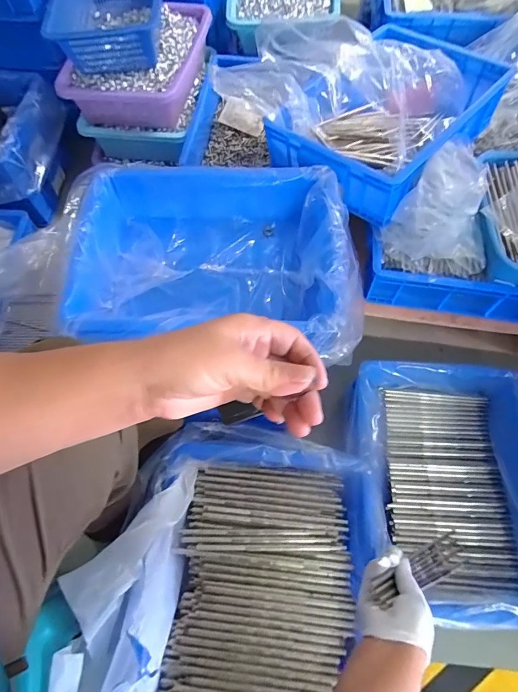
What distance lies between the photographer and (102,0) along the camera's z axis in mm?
904

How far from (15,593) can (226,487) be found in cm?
28.1

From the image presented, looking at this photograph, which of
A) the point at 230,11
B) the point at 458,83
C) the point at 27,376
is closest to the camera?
the point at 27,376

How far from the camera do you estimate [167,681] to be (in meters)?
0.497

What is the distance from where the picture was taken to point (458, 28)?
81.9 cm

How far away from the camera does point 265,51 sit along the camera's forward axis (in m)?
0.797

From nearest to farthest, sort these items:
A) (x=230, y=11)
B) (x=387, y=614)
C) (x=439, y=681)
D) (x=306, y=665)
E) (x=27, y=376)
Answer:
(x=27, y=376) < (x=387, y=614) < (x=306, y=665) < (x=439, y=681) < (x=230, y=11)

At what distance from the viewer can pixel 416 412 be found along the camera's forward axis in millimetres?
772

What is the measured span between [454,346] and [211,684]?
0.747 metres

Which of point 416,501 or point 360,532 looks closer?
point 360,532

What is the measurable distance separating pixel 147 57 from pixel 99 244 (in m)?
0.453

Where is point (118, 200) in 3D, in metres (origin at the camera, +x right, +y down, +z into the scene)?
(-0.248, -0.259, 0.676)

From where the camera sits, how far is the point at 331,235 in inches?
23.10

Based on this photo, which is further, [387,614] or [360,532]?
[360,532]

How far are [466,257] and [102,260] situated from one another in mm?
637

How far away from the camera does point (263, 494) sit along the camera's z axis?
1.872ft

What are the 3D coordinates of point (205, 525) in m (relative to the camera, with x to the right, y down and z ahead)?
(-0.078, 0.265, 0.564)

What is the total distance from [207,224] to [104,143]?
17.41 inches

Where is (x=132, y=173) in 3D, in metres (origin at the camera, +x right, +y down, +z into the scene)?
(-0.216, -0.296, 0.650)

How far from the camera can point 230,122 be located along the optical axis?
3.092ft

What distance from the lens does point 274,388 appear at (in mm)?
250

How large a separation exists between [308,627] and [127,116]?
1.033 m

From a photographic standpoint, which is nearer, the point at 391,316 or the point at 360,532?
the point at 360,532
